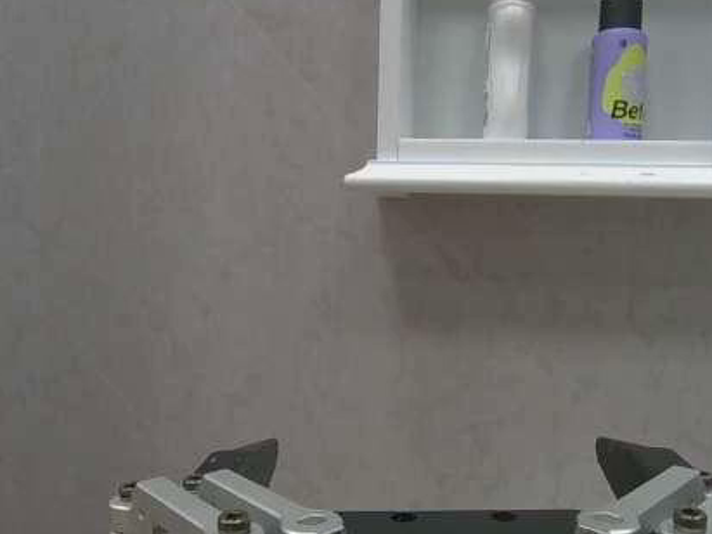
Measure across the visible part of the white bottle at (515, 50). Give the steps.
True size ~ 3.5 cm
Edges: (488, 49), (531, 51)
Size in pixels = sqrt((531 - 488)**2 + (51 - 49)**2) = 43 px
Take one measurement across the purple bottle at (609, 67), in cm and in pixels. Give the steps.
True size ~ 4.5 cm
Edges: (589, 67), (647, 67)
Size in pixels = 647 - 589 = 58 px
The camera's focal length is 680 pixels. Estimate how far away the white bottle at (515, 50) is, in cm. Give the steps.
Distance = focal length * true size / size in pixels = 680 * 3.5 / 43 = 55.3 cm
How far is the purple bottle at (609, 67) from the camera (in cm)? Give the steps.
Distance = focal length * true size / size in pixels = 680 * 4.5 / 58 = 52.8 cm
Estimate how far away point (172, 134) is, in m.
0.66
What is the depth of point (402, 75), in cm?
54.8
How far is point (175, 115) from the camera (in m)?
0.66
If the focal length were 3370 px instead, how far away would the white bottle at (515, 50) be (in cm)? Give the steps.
Distance = focal length * true size / size in pixels = 3370 * 3.5 / 43 = 274.3 cm
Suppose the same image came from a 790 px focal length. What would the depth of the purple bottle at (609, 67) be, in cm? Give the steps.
Distance = focal length * true size / size in pixels = 790 * 4.5 / 58 = 61.3 cm
